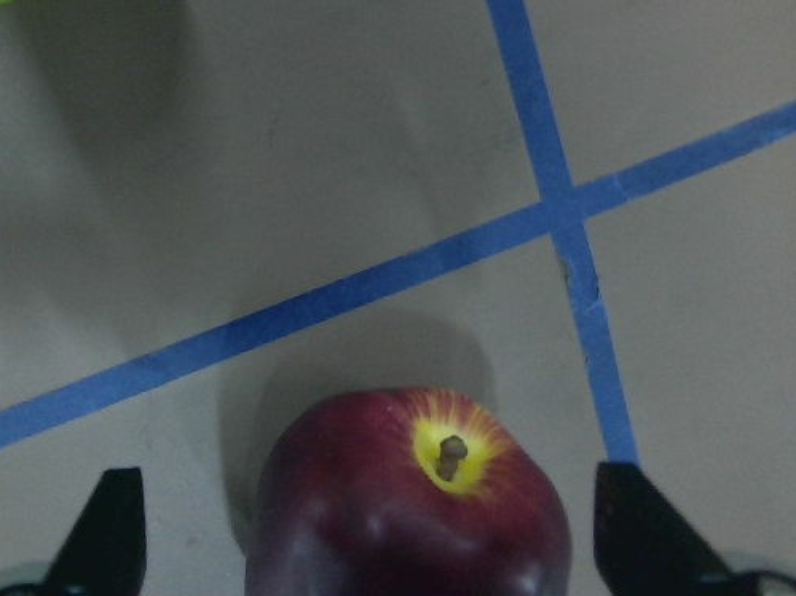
What distance separates the red apple from the camera? Reply in plain English. -> I'd estimate 16.2cm.
With depth held fixed, what translation aligns the gripper with the red apple? Reply in plain English. -> The move is 0.7cm to the right and 0.3cm down.
